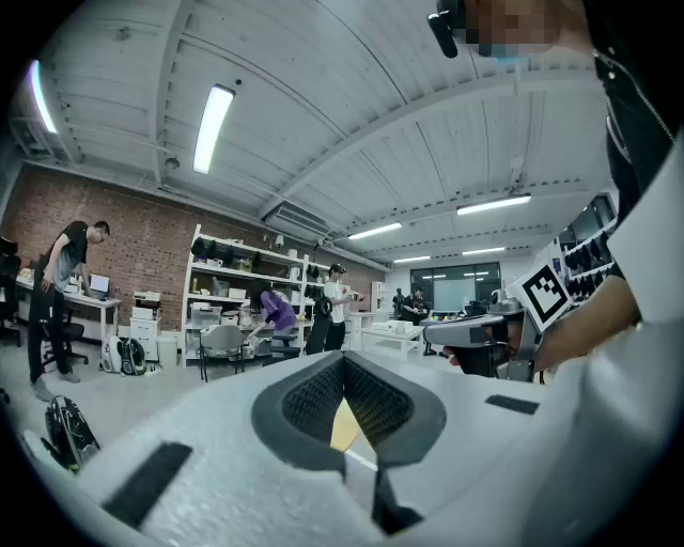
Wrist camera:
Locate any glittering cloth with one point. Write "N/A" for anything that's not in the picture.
N/A
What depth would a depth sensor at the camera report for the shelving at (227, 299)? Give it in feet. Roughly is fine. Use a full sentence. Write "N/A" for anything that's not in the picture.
The shelving at (227, 299) sits 7 feet from the camera.
